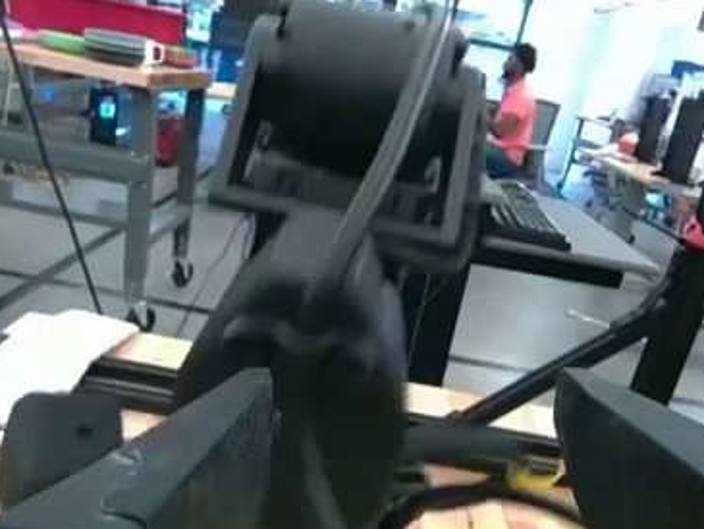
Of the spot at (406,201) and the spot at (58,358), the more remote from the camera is the spot at (58,358).
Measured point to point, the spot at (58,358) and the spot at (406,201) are 643 millimetres apart.
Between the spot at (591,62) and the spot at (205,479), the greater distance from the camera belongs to the spot at (591,62).
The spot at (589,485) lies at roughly 95 millimetres from the camera.
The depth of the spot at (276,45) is 200 millimetres.
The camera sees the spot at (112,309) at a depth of 2571 millimetres.
